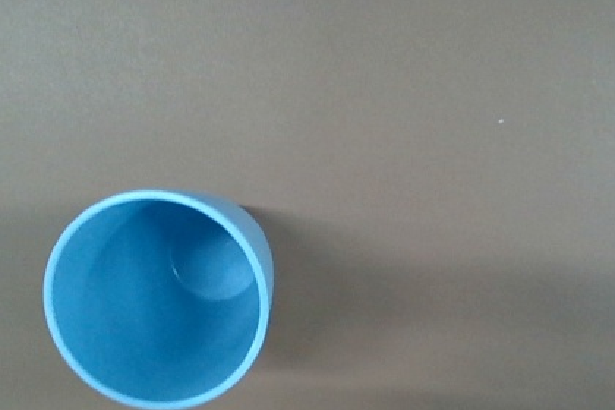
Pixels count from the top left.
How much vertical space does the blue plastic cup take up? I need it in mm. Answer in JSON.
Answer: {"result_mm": 105}
